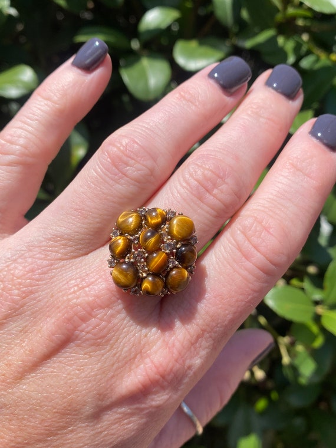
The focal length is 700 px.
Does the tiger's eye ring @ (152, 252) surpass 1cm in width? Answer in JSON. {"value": true}
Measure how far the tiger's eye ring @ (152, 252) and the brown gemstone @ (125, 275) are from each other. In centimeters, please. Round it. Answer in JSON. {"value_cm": 1}
